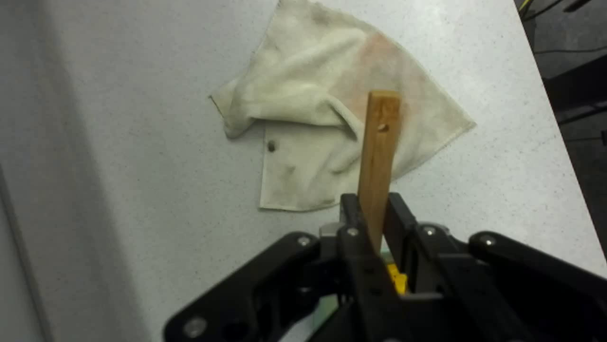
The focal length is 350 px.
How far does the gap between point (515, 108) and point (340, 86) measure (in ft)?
0.659

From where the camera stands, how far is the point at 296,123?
17.39 inches

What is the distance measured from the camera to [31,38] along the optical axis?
527 millimetres

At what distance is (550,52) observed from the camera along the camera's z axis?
3.769 ft

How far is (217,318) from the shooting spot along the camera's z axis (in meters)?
0.087

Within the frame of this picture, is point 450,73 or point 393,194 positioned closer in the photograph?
point 393,194

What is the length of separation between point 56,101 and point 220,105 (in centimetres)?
26.7

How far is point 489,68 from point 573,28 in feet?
3.459

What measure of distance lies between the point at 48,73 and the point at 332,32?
16.94 inches

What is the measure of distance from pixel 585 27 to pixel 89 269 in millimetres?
1502

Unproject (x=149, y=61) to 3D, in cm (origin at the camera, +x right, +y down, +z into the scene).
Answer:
(-21.7, -15.4, 48.7)

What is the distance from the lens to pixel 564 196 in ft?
1.268

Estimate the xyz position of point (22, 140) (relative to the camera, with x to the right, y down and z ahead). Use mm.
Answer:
(-404, -44, 498)

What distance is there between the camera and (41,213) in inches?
19.29

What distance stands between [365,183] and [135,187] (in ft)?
1.431

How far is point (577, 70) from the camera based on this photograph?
754mm

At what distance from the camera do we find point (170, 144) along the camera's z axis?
485 mm

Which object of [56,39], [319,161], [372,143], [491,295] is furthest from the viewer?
[56,39]

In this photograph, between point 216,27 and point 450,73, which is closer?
point 450,73

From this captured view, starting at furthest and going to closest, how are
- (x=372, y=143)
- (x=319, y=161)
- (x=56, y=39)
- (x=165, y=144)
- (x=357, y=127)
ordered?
1. (x=56, y=39)
2. (x=165, y=144)
3. (x=319, y=161)
4. (x=357, y=127)
5. (x=372, y=143)

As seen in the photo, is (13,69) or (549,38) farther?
(549,38)

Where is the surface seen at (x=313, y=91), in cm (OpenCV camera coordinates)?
(1.1, -9.4, 40.9)

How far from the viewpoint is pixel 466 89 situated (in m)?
0.403
